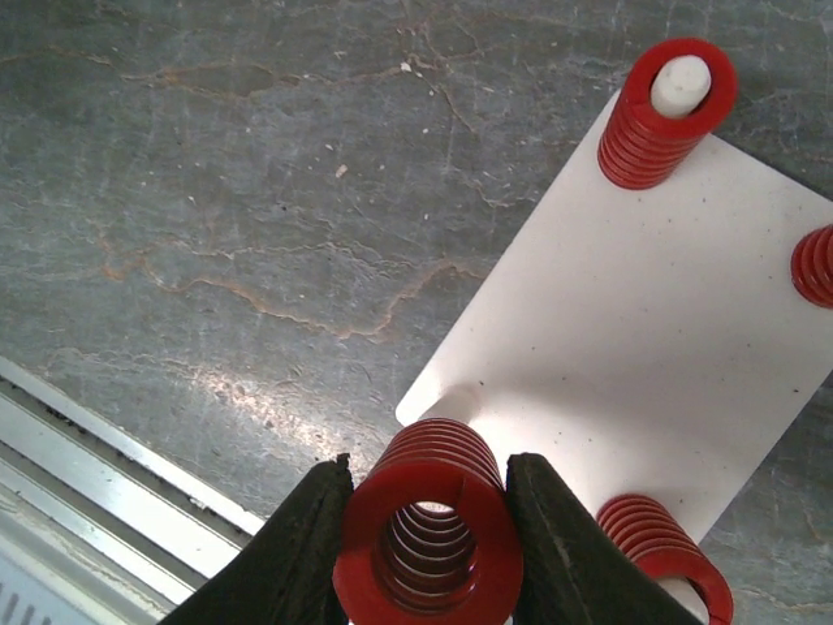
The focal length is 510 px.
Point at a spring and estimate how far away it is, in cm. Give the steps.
Location: (805, 270)
Opposite edges: (812, 232), (812, 302)
Size in the image = 302 - 232 = 70 px
True size ≈ 2.4 cm
Depth = focal length * true size / size in the image = 510 * 2.4 / 70 = 17.5 cm
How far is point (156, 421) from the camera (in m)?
0.241
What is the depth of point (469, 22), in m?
0.220
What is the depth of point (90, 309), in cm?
25.1
